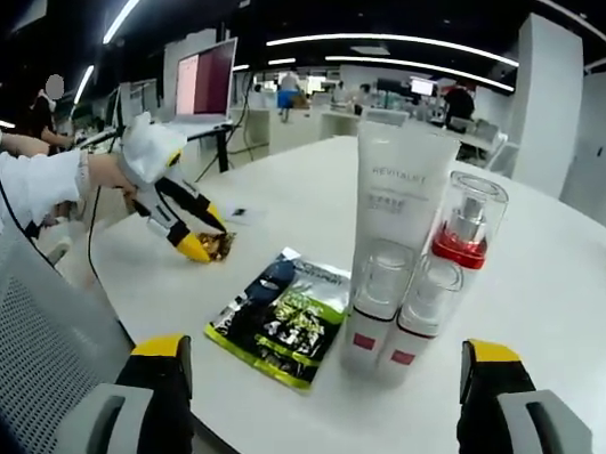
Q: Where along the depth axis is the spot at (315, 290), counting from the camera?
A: Approximately 10.4 in.
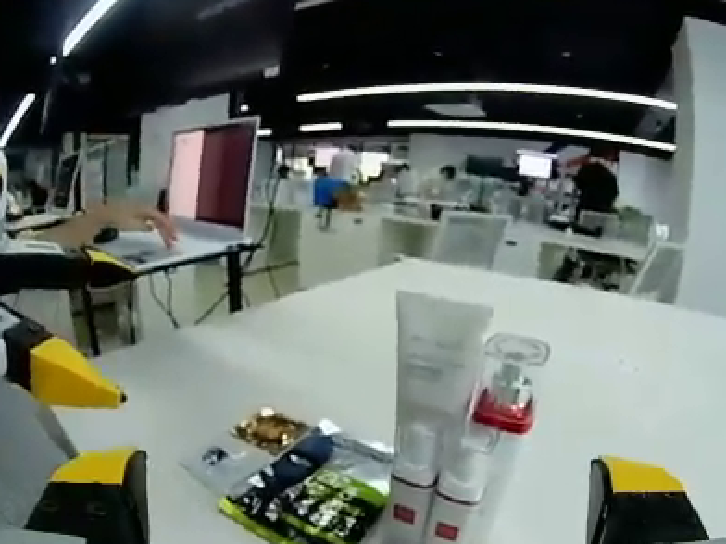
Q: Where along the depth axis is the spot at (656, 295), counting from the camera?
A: Approximately 66.7 in.
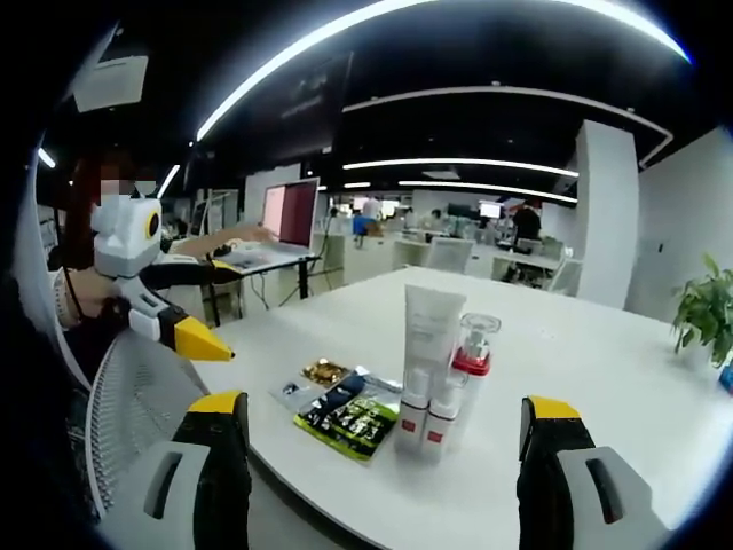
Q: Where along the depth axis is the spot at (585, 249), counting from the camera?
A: Approximately 77.8 in.
